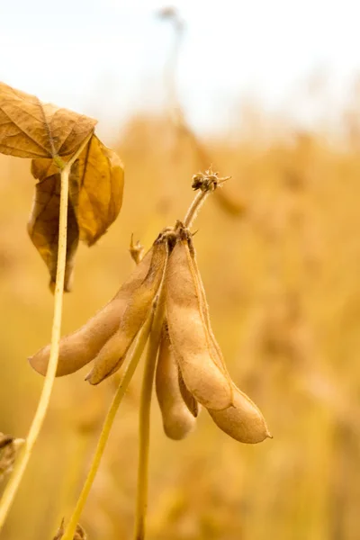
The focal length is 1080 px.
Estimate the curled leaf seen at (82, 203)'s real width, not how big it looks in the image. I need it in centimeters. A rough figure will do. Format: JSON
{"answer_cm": 3}
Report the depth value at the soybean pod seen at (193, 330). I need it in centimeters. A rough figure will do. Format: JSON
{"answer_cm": 24}
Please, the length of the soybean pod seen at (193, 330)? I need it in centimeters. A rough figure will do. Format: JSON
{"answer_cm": 4}
